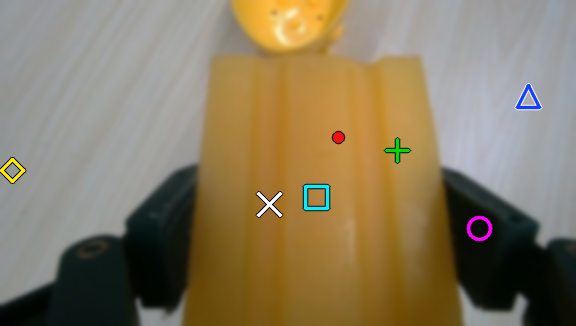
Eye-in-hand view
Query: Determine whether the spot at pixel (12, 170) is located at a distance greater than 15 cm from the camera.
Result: yes
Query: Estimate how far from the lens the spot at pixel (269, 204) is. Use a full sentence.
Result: The z-distance from the camera to the spot at pixel (269, 204) is 7.8 cm.
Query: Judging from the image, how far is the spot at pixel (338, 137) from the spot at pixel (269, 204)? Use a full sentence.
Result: Taking depth into account, the spot at pixel (338, 137) and the spot at pixel (269, 204) are 2.7 cm apart.
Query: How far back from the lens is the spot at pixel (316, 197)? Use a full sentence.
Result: The camera sees the spot at pixel (316, 197) at a depth of 7.8 cm.
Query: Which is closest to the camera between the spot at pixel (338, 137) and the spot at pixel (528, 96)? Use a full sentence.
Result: Of the spot at pixel (338, 137) and the spot at pixel (528, 96), the camera is closer to the spot at pixel (338, 137).
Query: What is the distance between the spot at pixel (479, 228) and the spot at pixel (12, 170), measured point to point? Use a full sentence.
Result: A straight line from the spot at pixel (479, 228) to the spot at pixel (12, 170) would be 28.5 cm long.
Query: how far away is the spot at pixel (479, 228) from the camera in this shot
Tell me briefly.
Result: The depth of the spot at pixel (479, 228) is 7.0 cm.
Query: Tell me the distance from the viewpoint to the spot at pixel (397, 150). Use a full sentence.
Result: The spot at pixel (397, 150) has a depth from the camera of 8.2 cm.
